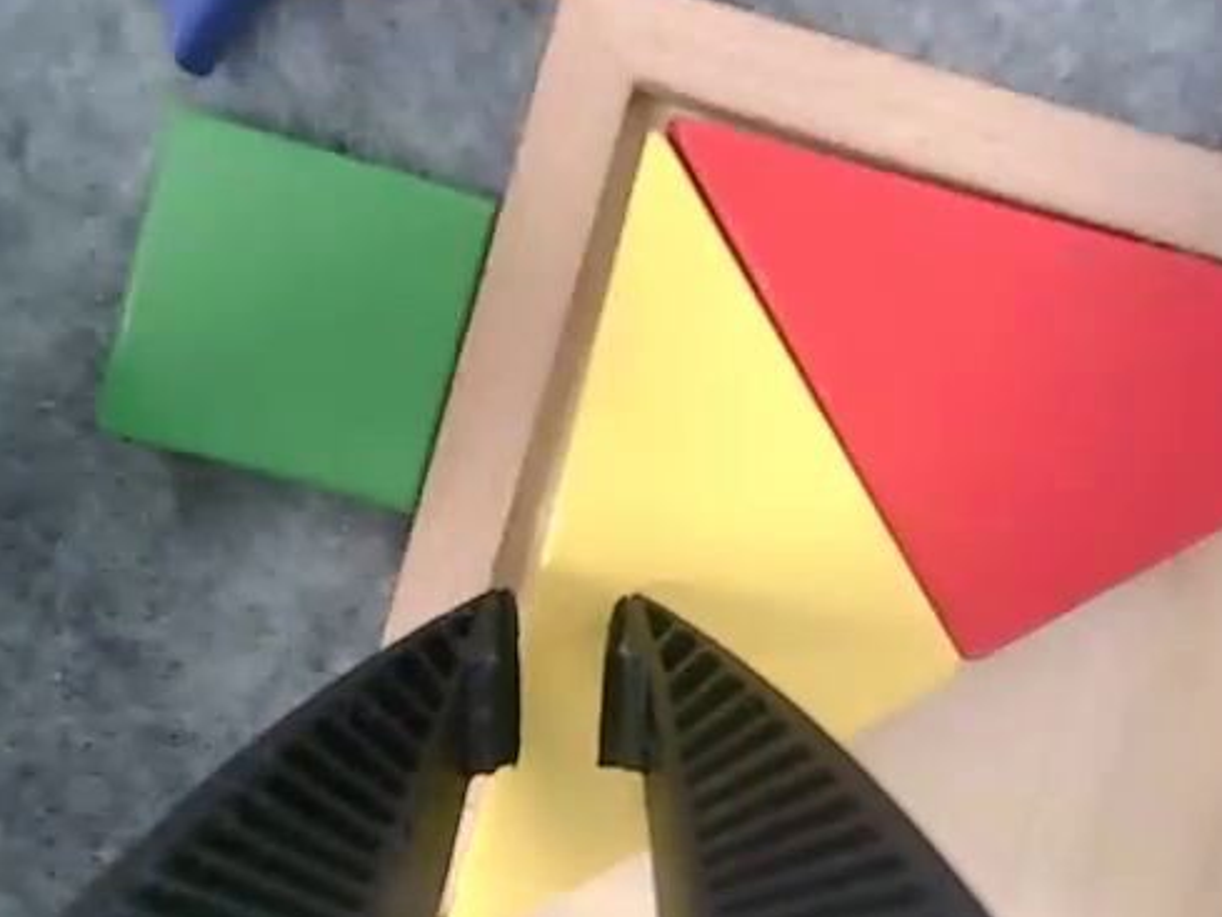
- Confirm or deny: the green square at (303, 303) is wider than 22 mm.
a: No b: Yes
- b
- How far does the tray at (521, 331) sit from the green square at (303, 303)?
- 23 mm
